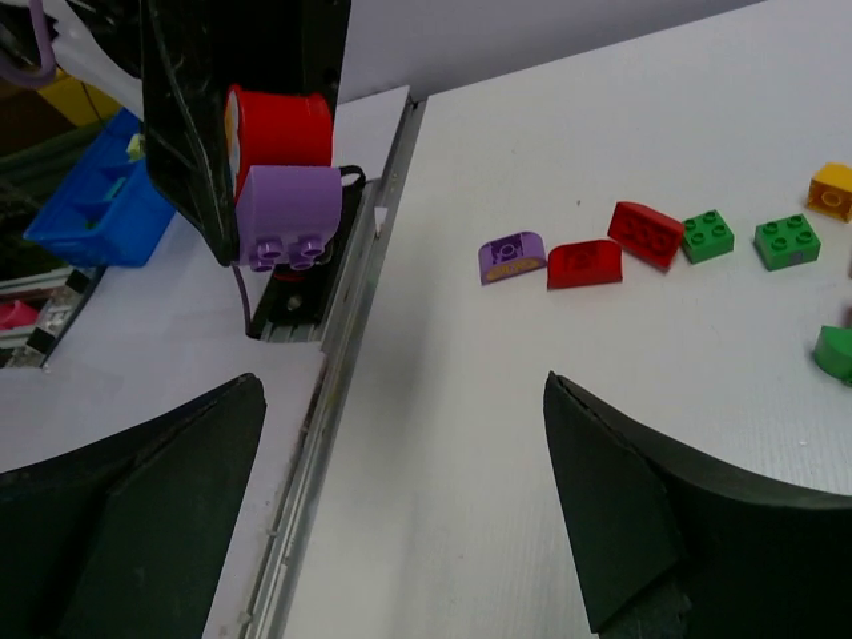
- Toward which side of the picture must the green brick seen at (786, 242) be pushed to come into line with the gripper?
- left
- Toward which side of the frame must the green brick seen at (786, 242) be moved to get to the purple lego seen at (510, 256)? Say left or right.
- left
